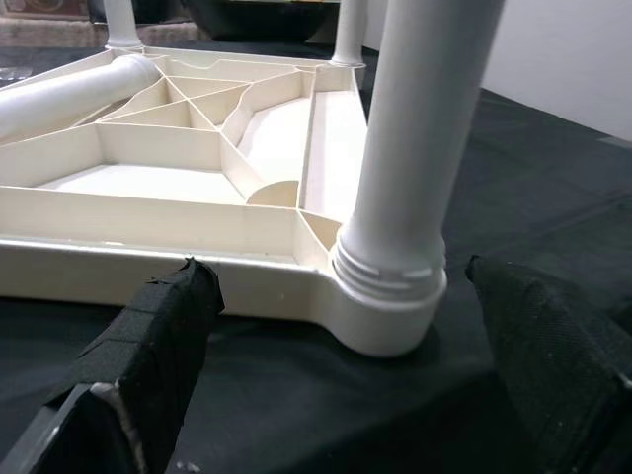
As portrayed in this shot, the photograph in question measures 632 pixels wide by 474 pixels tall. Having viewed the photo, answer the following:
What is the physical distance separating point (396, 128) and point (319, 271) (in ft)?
0.22

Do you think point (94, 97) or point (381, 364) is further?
point (94, 97)

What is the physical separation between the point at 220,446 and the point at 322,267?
0.08 meters

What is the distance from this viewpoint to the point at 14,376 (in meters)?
0.16

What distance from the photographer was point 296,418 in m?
0.15

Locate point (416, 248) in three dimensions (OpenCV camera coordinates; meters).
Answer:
(0.037, 0.004, 0.159)

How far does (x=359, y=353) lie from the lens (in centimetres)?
17.6

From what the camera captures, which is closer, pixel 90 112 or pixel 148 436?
pixel 148 436

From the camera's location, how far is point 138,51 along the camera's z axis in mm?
517

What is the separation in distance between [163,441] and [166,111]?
0.32 meters

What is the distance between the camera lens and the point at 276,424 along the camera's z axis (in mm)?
148

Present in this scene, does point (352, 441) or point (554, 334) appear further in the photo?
point (352, 441)

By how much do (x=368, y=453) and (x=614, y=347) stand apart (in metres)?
0.11

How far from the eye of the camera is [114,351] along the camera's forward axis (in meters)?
0.06

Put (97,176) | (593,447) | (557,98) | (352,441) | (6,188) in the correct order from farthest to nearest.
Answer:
(557,98) → (97,176) → (6,188) → (352,441) → (593,447)

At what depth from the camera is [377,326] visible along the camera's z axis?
0.17m

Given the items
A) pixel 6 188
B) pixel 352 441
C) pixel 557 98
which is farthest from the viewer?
pixel 557 98

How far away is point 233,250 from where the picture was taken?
21.3cm

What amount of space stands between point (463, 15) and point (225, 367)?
151 millimetres

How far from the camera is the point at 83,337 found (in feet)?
0.56

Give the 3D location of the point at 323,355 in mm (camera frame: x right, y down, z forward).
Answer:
(1, 50, 173)

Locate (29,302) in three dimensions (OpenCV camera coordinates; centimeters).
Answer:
(-13.2, 2.9, 18.2)
